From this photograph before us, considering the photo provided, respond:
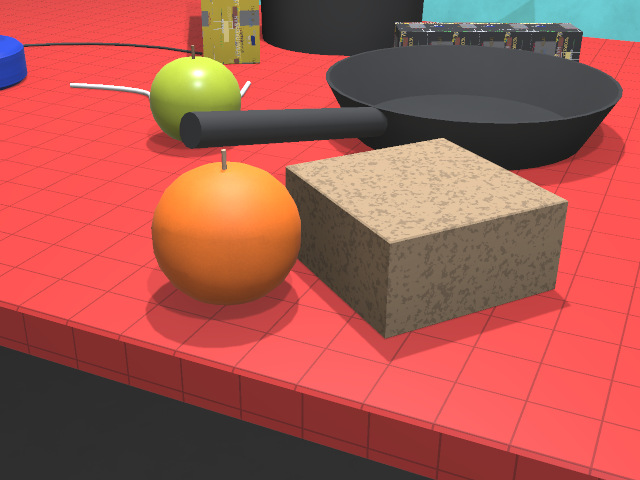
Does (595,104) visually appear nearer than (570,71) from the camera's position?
Yes

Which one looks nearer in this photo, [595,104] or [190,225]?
[190,225]

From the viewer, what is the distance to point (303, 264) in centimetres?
48.5

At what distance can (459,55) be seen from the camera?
0.793 meters

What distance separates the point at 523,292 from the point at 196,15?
2.667ft

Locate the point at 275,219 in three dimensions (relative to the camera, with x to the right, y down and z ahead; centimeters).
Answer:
(-2.2, -1.0, 41.2)

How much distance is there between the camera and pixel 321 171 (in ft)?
1.545

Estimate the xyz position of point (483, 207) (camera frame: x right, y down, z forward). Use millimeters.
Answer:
(84, -17, 428)

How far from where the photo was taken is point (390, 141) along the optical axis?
2.076 feet

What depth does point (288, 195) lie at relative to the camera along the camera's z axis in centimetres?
43.0

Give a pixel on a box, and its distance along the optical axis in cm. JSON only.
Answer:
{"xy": [425, 233], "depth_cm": 40.0}

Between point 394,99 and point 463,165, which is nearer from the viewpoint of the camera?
point 463,165

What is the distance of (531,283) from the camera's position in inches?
17.71

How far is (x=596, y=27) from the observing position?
1118mm

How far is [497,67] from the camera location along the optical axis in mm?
785

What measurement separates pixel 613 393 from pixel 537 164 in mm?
283

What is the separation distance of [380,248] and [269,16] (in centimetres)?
63.4

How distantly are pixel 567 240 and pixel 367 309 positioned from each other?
164mm
